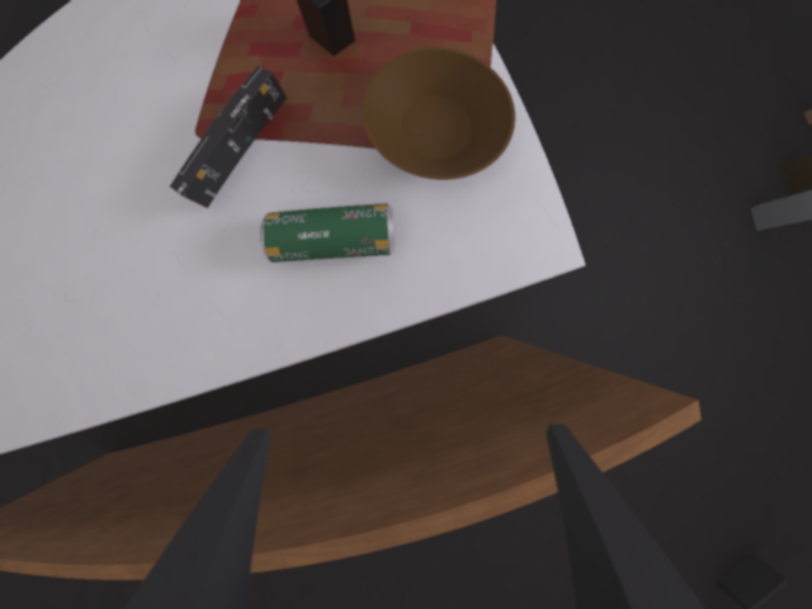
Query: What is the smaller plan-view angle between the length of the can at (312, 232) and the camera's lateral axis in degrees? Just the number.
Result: 3
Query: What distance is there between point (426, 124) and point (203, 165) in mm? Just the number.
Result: 247
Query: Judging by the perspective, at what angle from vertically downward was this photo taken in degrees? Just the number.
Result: 0
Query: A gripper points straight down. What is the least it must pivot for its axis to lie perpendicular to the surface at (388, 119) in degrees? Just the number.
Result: 51
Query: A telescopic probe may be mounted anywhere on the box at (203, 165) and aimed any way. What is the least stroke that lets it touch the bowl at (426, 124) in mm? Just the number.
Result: 104
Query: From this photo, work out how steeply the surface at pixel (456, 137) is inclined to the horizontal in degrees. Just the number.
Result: 0
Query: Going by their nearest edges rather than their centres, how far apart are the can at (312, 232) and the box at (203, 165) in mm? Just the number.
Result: 83
